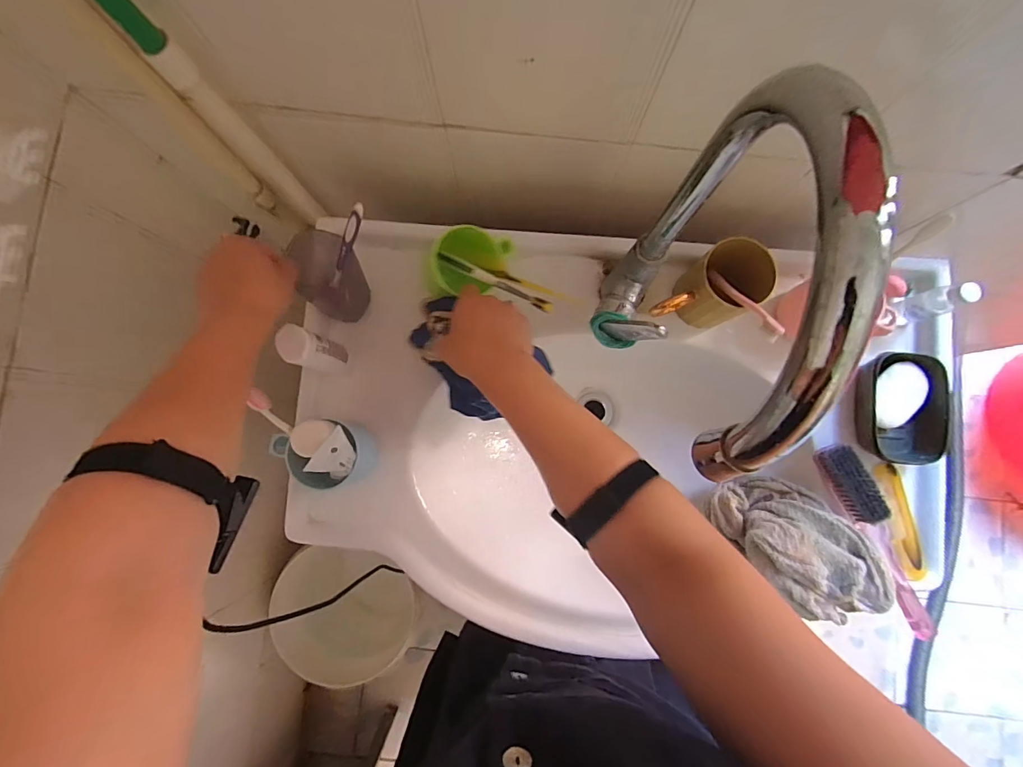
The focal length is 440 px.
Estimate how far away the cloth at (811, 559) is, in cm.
52.2
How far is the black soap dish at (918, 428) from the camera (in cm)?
52.3
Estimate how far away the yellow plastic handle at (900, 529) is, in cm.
53.0
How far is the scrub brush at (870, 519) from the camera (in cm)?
50.9
